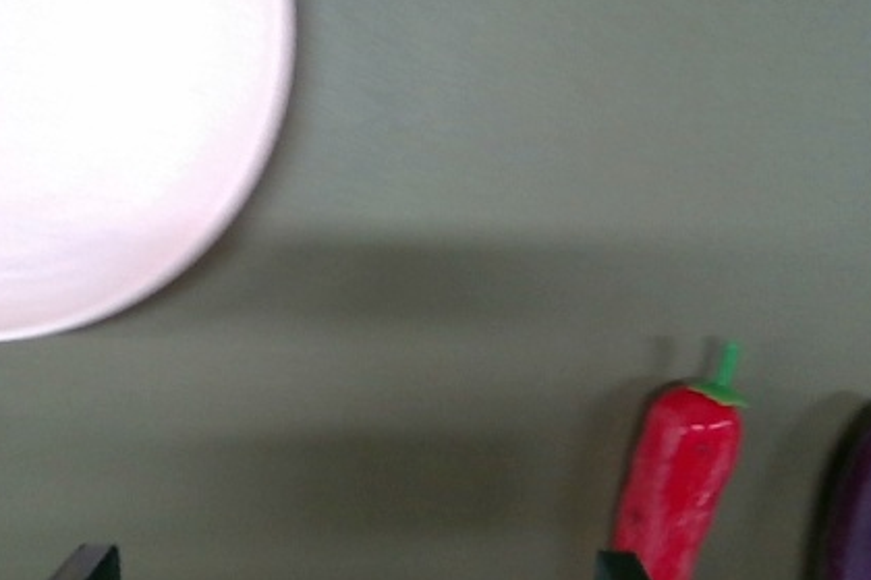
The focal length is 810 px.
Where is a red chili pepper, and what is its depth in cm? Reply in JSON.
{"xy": [683, 460], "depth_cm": 27.4}
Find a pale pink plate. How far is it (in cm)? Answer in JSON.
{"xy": [19, 3], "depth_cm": 25.6}
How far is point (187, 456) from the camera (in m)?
0.29
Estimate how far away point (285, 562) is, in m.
0.29
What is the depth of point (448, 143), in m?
0.28
